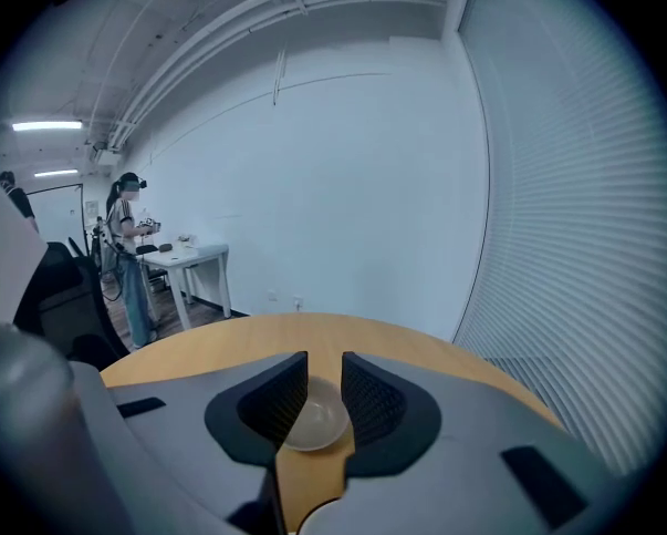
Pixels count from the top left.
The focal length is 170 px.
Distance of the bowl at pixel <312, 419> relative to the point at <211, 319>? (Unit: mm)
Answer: 1759
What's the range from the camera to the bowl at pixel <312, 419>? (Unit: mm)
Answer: 197
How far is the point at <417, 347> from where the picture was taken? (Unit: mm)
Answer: 359
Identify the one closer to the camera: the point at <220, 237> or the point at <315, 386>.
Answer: point at <315, 386>
